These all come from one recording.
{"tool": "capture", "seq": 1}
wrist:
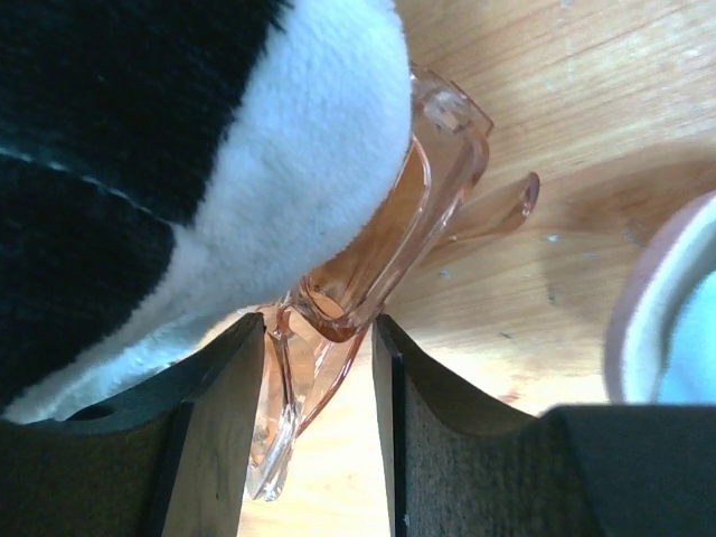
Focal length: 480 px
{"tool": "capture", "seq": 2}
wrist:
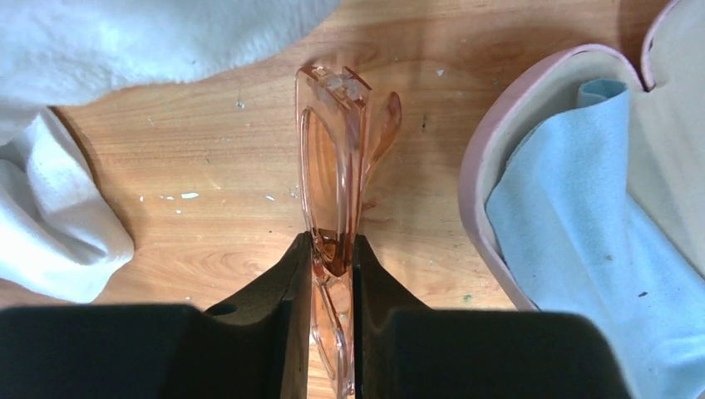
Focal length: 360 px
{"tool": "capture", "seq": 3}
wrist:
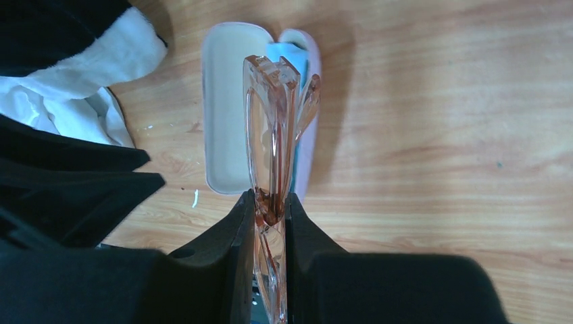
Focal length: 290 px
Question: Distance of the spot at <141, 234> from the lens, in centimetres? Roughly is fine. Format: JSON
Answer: {"value_cm": 48}

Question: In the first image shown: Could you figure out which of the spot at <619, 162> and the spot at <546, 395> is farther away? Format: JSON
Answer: {"value": "spot at <546, 395>"}

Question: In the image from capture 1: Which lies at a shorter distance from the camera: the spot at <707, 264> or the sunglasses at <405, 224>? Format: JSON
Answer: {"value": "spot at <707, 264>"}

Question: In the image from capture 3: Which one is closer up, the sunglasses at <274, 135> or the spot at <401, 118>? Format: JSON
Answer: {"value": "sunglasses at <274, 135>"}

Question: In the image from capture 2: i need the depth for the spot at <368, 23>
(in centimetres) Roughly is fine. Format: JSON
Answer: {"value_cm": 10}

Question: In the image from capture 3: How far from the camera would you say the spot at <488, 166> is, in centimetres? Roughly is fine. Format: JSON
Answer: {"value_cm": 21}

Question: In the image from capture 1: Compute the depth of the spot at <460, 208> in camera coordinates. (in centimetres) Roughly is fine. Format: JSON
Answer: {"value_cm": 13}

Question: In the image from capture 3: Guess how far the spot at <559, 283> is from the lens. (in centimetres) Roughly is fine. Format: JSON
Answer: {"value_cm": 22}

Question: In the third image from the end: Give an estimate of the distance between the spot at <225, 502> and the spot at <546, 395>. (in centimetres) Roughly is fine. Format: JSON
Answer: {"value_cm": 10}

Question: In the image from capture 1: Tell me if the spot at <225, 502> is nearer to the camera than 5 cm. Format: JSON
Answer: {"value": false}

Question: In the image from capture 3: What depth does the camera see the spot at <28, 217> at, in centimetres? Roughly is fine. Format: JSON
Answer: {"value_cm": 17}

